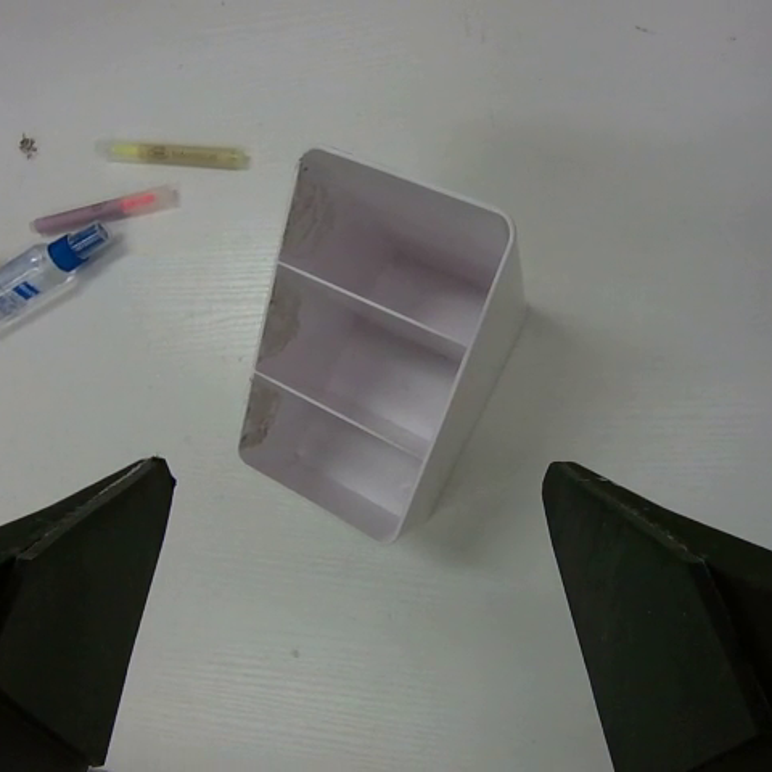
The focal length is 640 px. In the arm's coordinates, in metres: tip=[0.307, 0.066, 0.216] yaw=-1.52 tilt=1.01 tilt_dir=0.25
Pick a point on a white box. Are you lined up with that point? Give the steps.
White box: at (396, 369)
Going straight down, the gripper lands at: (476, 467)
Error right in the picture ≈ -0.043 m
Error up in the picture ≈ 0.056 m
Picture right, in the arm's axes = (cos(yaw), sin(yaw)) = (cos(-1.52), sin(-1.52)) = (0.051, -0.999)
Picture up, in the arm's axes = (-sin(yaw), cos(yaw)) = (0.999, 0.051)
Move = error right × picture right + error up × picture up = -0.043 × (0.051, -0.999) + 0.056 × (0.999, 0.051) = (0.054, 0.046) m
Target = tip + move = (0.307, 0.066) + (0.054, 0.046) = (0.361, 0.112) m
Length of the move = √(0.054² + 0.046²) = 0.071 m
Lined up (within 0.02 m)? 0.071 ≥ 0.02, so no
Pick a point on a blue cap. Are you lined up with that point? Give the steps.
Blue cap: at (81, 245)
Going straight down, the gripper lands at: (476, 467)
Error right in the picture ≈ -0.259 m
Error up in the picture ≈ 0.151 m
Picture right, in the arm's axes = (cos(yaw), sin(yaw)) = (cos(-1.52), sin(-1.52)) = (0.051, -0.999)
Picture up, in the arm's axes = (-sin(yaw), cos(yaw)) = (0.999, 0.051)
Move = error right × picture right + error up × picture up = -0.259 × (0.051, -0.999) + 0.151 × (0.999, 0.051) = (0.138, 0.266) m
Target = tip + move = (0.307, 0.066) + (0.138, 0.266) = (0.445, 0.332) m
Length of the move = √(0.138² + 0.266²) = 0.300 m
Lined up (within 0.02 m)? 0.300 ≥ 0.02, so no
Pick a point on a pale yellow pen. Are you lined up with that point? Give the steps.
Pale yellow pen: at (232, 160)
Going straight down, the gripper lands at: (476, 467)
Error right in the picture ≈ -0.153 m
Error up in the picture ≈ 0.202 m
Picture right, in the arm's axes = (cos(yaw), sin(yaw)) = (cos(-1.52), sin(-1.52)) = (0.051, -0.999)
Picture up, in the arm's axes = (-sin(yaw), cos(yaw)) = (0.999, 0.051)
Move = error right × picture right + error up × picture up = -0.153 × (0.051, -0.999) + 0.202 × (0.999, 0.051) = (0.194, 0.163) m
Target = tip + move = (0.307, 0.066) + (0.194, 0.163) = (0.501, 0.229) m
Length of the move = √(0.194² + 0.163²) = 0.253 m
Lined up (within 0.02 m)? 0.253 ≥ 0.02, so no
